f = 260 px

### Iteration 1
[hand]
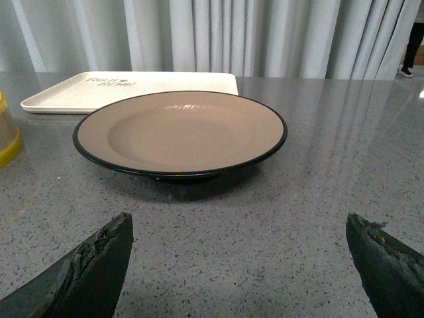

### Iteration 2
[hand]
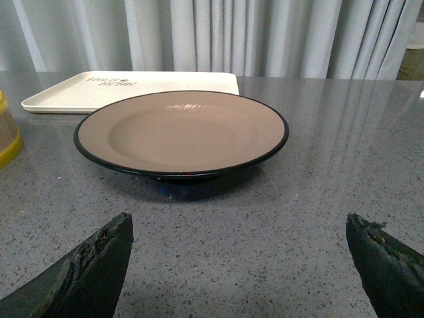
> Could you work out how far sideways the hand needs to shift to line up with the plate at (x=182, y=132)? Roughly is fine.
Left 0.05 meters.
